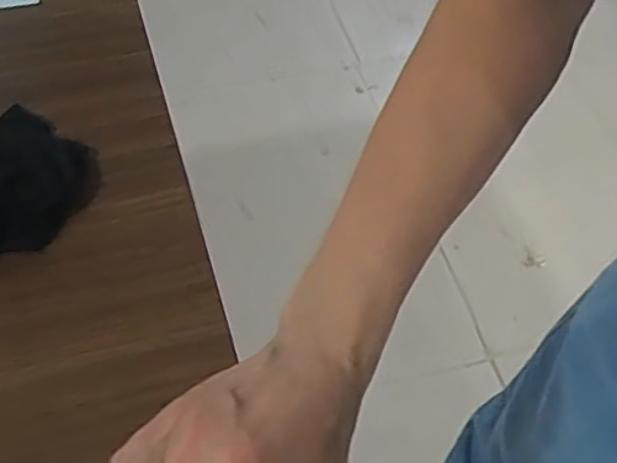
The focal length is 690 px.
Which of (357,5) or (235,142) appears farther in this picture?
(357,5)

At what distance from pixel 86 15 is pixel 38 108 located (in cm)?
11.3

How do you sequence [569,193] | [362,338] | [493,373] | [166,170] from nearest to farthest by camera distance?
[362,338] < [166,170] < [493,373] < [569,193]

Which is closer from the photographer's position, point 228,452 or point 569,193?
point 228,452

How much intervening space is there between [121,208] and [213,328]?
111 mm

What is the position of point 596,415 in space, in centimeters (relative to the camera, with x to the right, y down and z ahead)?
(25.4, 16.2, 64.2)

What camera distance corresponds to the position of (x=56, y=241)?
1.445 feet

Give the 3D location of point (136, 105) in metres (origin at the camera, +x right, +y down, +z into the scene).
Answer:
(-0.131, -0.096, 0.515)

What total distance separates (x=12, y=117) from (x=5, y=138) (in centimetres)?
3.0

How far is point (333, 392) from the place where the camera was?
33.2 centimetres

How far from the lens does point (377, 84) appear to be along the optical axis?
173.8 centimetres

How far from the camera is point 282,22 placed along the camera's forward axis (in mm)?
1895

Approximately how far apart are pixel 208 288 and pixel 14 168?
5.96 inches

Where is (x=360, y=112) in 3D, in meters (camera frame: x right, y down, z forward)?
(0.122, -0.283, 1.655)

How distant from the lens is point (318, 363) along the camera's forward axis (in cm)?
33.7

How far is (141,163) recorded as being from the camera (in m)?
0.48

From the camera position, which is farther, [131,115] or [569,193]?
[569,193]

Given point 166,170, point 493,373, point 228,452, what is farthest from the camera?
point 493,373

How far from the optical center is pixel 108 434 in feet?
1.23

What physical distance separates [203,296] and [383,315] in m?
0.12

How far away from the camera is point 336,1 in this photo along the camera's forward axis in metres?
1.95

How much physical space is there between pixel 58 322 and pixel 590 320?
469 mm

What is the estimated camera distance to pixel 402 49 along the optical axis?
5.967 feet
